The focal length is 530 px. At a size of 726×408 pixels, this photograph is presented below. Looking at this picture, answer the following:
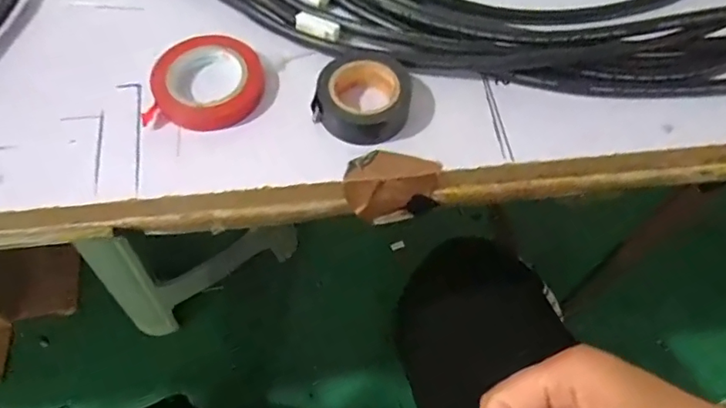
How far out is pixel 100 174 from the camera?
272 mm

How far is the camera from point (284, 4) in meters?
0.32

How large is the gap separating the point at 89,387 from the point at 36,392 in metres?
0.09

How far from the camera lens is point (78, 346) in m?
1.03

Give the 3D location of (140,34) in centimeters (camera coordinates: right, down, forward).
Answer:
(-14.0, -10.7, 33.7)

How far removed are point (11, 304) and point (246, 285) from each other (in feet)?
1.39

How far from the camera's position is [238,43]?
11.86 inches

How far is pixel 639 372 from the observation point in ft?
0.77

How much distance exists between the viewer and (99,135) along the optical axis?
0.932 ft

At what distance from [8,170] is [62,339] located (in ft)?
2.91

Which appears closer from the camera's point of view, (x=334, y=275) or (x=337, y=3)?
(x=337, y=3)

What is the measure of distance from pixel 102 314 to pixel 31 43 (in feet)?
2.79

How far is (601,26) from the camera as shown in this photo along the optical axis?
0.30 m

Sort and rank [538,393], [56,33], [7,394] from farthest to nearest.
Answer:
1. [7,394]
2. [56,33]
3. [538,393]

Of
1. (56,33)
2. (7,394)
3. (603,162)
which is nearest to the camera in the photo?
(603,162)

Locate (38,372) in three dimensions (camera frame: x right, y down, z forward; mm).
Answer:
(-603, 315, 995)

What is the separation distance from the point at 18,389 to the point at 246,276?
17.75 inches

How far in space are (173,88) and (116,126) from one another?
0.123 ft

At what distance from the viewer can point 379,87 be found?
30.1cm

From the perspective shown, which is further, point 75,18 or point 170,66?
point 75,18

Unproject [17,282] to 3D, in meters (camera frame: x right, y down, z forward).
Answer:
(-0.642, 0.145, 0.993)

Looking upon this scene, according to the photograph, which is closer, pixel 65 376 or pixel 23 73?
pixel 23 73

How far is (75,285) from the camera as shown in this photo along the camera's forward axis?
103.6cm
